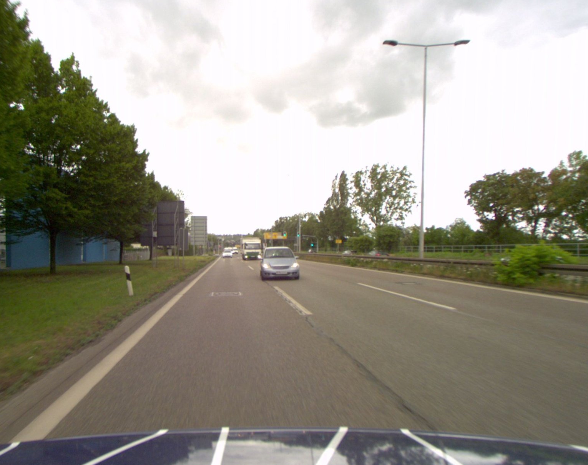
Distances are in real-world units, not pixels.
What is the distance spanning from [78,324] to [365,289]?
9572 millimetres

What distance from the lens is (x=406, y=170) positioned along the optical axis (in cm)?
7945

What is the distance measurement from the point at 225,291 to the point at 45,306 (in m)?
6.27

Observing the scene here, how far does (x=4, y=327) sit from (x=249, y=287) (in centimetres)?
886

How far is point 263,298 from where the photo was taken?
36.5 feet

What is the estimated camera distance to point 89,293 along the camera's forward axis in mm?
11478

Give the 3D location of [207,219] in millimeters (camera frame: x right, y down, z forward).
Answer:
(-17377, -2485, 66145)

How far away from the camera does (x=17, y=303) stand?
8.85 metres

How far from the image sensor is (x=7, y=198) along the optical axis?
8535 millimetres

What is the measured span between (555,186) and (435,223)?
2687 centimetres

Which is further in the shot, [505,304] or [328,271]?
[328,271]

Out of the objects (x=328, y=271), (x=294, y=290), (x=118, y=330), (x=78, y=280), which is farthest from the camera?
(x=328, y=271)

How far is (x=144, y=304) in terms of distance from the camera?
9.80 metres

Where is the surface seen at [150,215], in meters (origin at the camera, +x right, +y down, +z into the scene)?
(-9.29, -1.09, 21.12)

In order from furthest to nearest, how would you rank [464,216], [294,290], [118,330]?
[464,216] → [294,290] → [118,330]

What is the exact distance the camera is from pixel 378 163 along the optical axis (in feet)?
258

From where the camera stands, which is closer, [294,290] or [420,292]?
[420,292]

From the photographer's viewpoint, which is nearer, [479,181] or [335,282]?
[335,282]

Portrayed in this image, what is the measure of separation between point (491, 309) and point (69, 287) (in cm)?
1408

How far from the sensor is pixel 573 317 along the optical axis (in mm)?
8427

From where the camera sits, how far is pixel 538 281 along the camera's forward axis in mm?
12363

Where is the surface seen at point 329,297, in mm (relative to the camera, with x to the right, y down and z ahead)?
(959, 2064, 11381)

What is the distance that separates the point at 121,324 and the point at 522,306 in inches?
378
